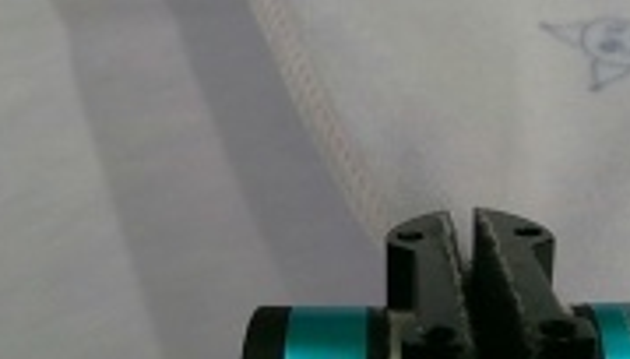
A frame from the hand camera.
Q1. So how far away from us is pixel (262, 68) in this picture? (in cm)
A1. About 21.5cm from the camera.

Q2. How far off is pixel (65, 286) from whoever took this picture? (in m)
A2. Pixel (65, 286) sits about 0.184m away.

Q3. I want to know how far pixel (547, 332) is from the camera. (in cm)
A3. Maybe 7.5cm.

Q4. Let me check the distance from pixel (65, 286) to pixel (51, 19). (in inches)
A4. About 3.6in.

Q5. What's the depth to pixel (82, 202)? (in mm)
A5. It's about 198mm away.

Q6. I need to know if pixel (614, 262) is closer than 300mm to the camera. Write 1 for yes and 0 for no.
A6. 1

